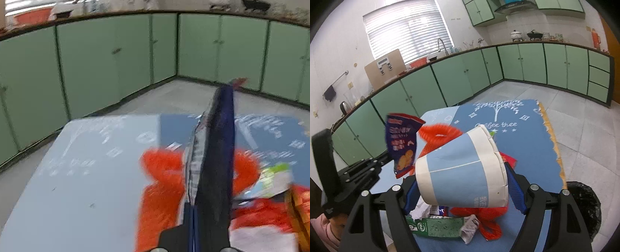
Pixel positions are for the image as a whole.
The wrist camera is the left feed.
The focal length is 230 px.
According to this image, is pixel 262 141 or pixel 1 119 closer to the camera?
pixel 262 141

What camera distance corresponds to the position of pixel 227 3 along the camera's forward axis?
6.744 ft

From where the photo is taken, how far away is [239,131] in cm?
43.1

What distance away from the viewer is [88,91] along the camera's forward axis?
5.271ft

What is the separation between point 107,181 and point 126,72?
5.353ft

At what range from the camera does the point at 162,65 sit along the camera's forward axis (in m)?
2.26

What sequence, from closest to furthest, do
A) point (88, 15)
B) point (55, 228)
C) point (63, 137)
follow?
point (55, 228) < point (63, 137) < point (88, 15)

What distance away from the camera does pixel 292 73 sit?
1.70m

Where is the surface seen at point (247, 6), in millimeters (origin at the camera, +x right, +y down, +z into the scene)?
(851, -1224, 1909)

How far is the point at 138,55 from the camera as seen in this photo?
1.92m

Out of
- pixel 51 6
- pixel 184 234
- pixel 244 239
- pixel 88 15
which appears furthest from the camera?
pixel 88 15

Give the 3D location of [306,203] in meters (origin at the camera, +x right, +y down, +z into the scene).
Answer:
(0.162, 0.081, 0.196)

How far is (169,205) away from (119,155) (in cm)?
17.2

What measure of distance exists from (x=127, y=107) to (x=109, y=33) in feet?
2.06

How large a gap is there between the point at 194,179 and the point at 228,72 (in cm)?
219.7

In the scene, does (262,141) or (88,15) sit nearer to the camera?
(262,141)

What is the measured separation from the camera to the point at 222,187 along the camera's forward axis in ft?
0.33

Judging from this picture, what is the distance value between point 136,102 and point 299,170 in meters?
1.73

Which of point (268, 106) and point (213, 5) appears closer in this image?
point (268, 106)

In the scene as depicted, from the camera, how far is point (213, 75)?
2231mm

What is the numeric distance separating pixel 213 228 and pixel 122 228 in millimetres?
190

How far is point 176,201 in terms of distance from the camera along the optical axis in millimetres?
232

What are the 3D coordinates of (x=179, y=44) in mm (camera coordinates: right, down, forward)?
(240, -876, 2327)
